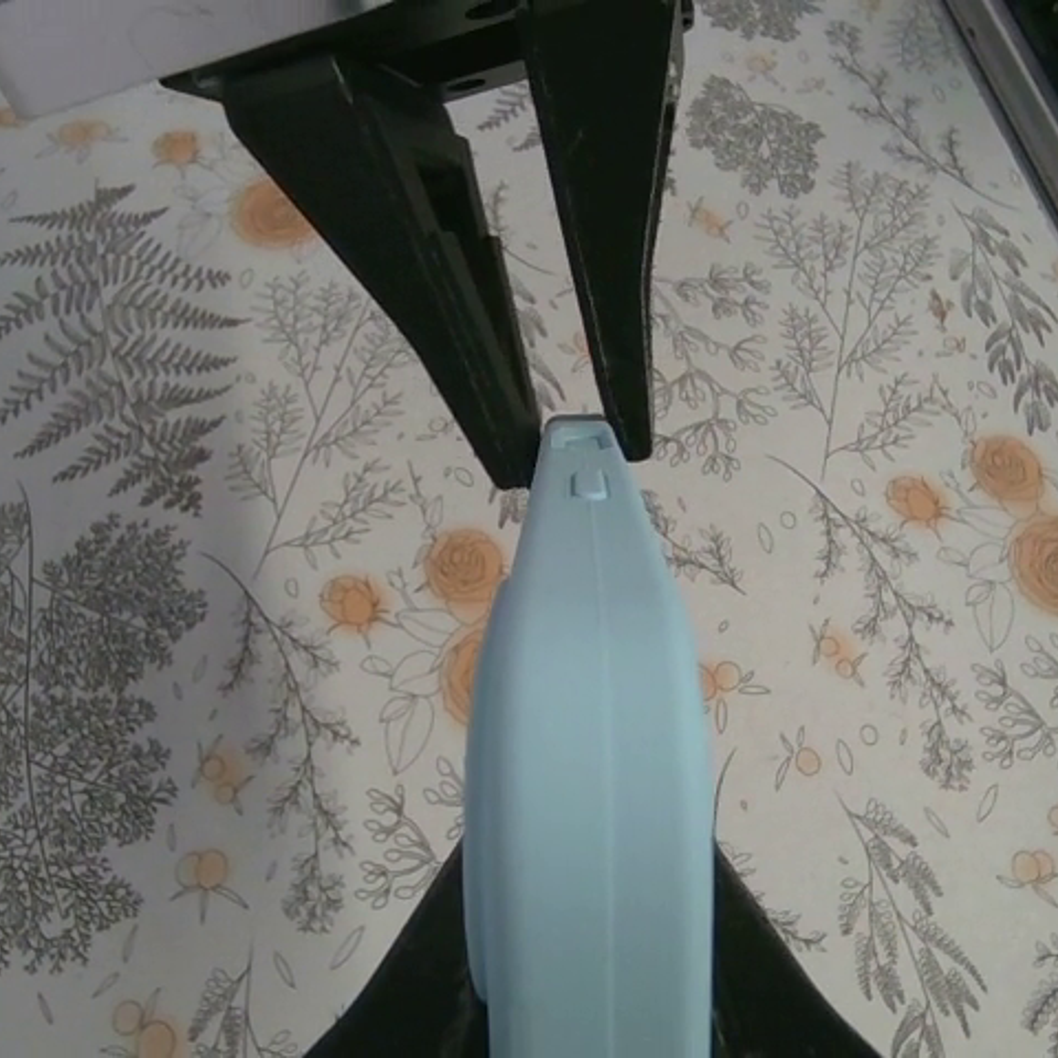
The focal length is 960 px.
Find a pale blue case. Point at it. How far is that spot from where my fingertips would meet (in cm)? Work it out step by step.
Where the fingertips would meet: at (584, 871), depth ≈ 9.5 cm
Pale blue case: at (591, 743), depth ≈ 6.6 cm
Ahead = object depth − fingertip depth = 6.6 − 9.5 = -2.9 cm
Right of the fingertips ≈ 0.0 cm
Down from the fingertips ≈ -1.9 cm
Total distance = √(ahead² + right² + down²) = √((-2.9)² + 0.0² + (-1.9)²) = 3.5 cm
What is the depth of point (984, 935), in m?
0.29
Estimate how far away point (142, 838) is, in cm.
28.8
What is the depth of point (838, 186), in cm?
40.8
